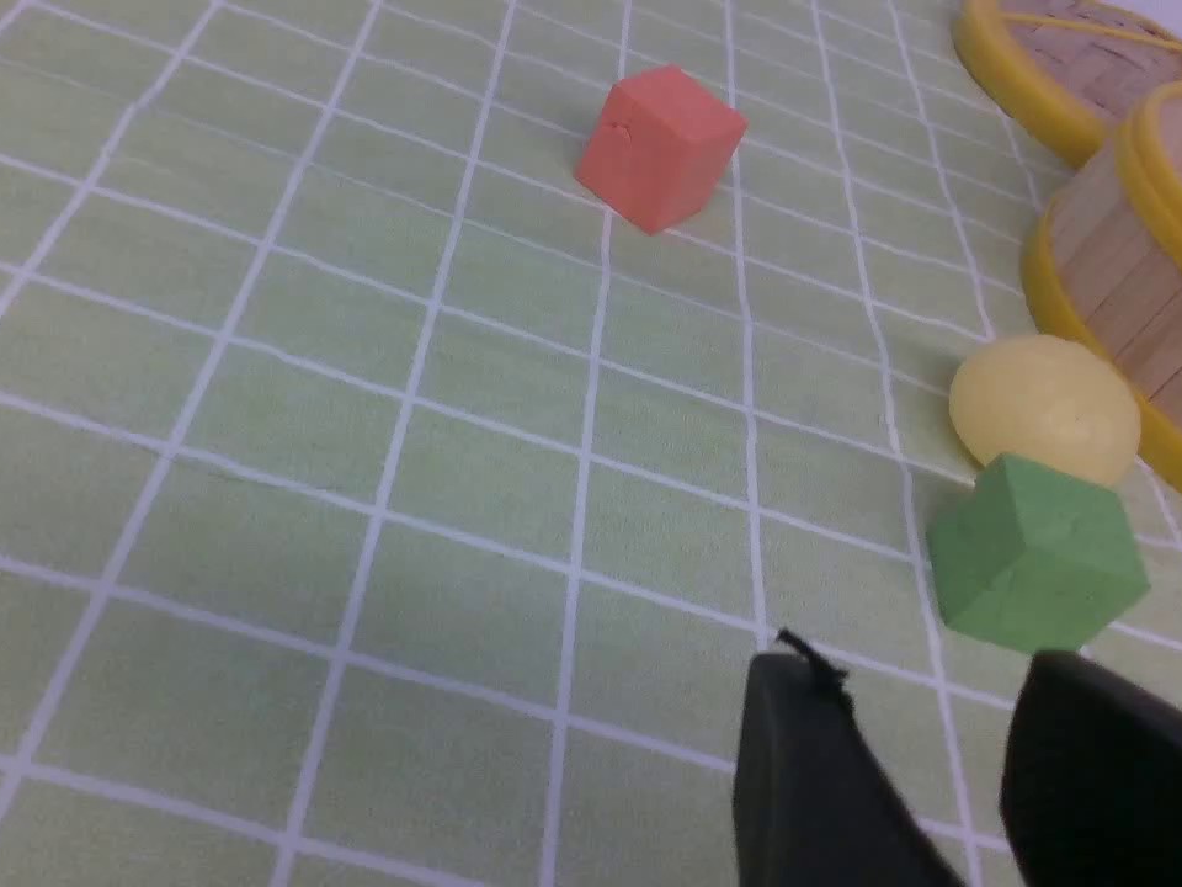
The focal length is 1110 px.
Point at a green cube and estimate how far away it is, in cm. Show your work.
Pixel: (1039, 574)
Edges: (1006, 646), (1068, 476)
Size in pixels = √((1068 − 1006)² + (646 − 476)²) = 181 px
True size ≈ 4.7 cm
Depth = focal length × true size / size in pixels = 1110 × 4.7 / 181 = 28.8 cm
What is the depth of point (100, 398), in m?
0.25
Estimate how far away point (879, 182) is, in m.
0.45
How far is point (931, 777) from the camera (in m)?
0.26
